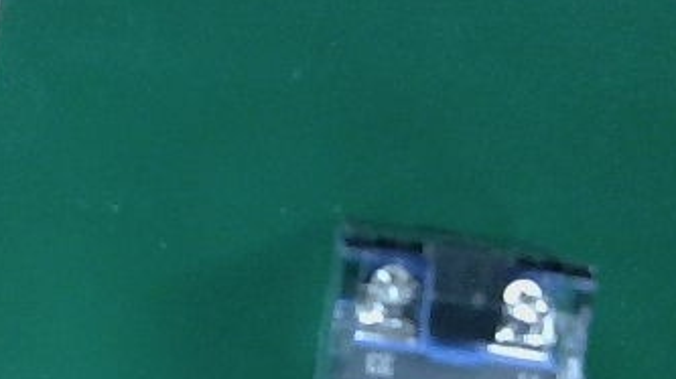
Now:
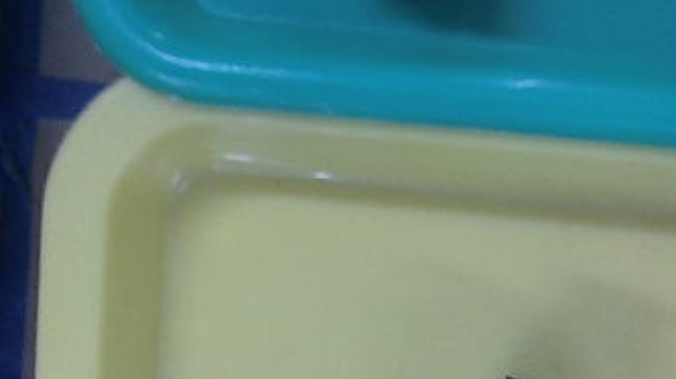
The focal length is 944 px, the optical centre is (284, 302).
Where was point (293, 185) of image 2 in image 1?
out of view
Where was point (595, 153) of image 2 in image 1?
out of view
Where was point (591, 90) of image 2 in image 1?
out of view
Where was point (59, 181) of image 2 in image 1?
out of view
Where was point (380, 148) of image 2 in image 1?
out of view
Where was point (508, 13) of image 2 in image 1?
out of view
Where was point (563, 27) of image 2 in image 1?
out of view
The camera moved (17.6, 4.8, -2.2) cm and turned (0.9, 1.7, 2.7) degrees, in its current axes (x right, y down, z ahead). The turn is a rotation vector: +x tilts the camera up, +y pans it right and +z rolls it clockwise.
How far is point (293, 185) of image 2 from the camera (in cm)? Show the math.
In image 1: out of view, so can't triangulate
Depth by eye ≈ 23.0 cm
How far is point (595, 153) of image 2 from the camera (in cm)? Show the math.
In image 1: out of view, so can't triangulate
Depth by eye ≈ 20.5 cm
